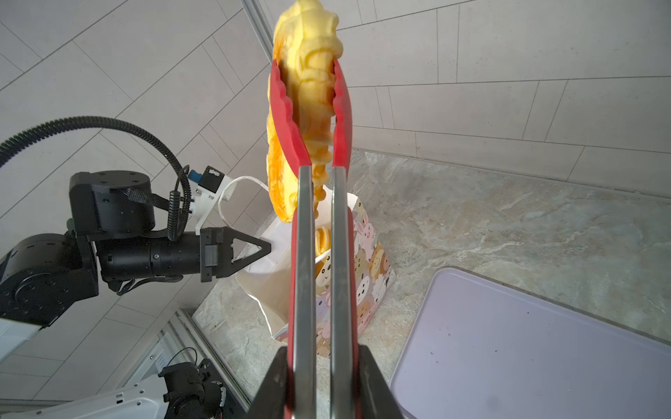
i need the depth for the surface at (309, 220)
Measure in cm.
9.7 centimeters
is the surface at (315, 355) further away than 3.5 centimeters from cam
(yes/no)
yes
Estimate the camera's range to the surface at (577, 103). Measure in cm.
40.9 centimeters
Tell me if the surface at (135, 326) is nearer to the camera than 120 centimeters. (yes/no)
yes
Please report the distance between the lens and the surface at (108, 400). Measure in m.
0.365 meters
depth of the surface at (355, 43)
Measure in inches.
21.8 inches
